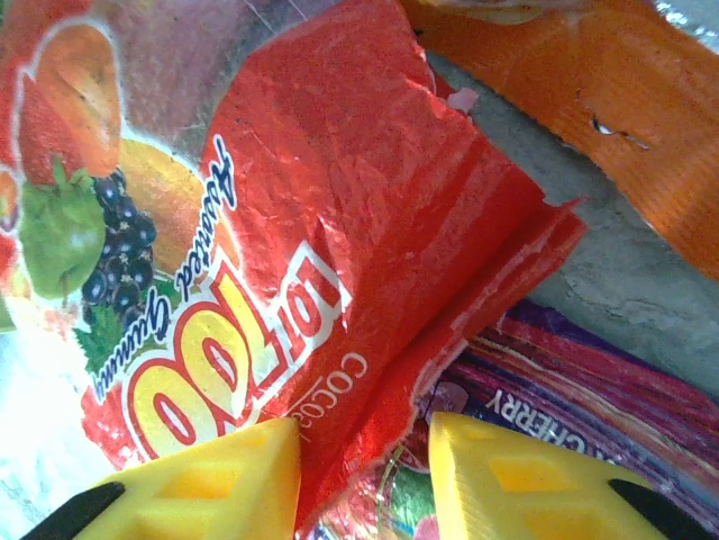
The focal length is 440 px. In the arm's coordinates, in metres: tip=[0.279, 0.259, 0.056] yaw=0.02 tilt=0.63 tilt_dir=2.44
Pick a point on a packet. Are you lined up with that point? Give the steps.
Packet: at (303, 275)
Spot straight below the gripper: (365, 436)
Error right in the image ~ 0.000 m
Error up in the image ~ 0.035 m
Image right, in the arm's axes = (cos(yaw), sin(yaw)) = (cos(0.02), sin(0.02)) = (1.000, 0.020)
Image up, in the arm's axes = (-sin(yaw), cos(yaw)) = (-0.020, 1.000)
Move = error right * image right + error up * image up = 0.000 * (1.000, 0.020) + 0.035 * (-0.020, 1.000) = (-0.001, 0.035) m
Target = tip + move = (0.279, 0.259) + (-0.001, 0.035) = (0.278, 0.294) m
Distance to move = sqrt((-0.001)**2 + 0.035**2) = 0.035 m
Lined up (within 0.02 m)? 0.035 >= 0.02, so no
